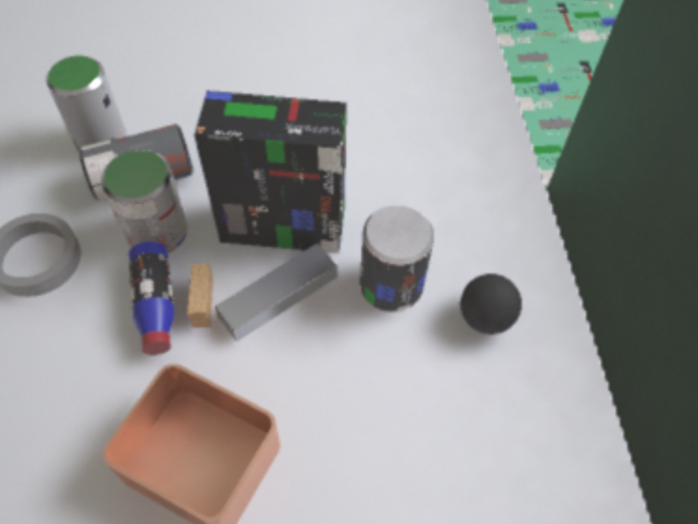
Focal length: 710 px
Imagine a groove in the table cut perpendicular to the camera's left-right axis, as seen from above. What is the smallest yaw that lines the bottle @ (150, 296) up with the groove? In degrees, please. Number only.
14
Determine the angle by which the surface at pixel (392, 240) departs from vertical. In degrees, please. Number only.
90
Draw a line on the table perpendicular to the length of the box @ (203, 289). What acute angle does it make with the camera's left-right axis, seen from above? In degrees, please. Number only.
4
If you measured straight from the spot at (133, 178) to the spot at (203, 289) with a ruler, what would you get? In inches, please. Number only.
5.4
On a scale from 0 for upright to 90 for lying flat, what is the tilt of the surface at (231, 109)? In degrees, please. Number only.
90
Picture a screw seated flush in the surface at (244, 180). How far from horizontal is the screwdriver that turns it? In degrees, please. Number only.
0
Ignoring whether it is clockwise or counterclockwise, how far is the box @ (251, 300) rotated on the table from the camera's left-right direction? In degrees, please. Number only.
37
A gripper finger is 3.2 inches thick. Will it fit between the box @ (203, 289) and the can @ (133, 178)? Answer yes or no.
No
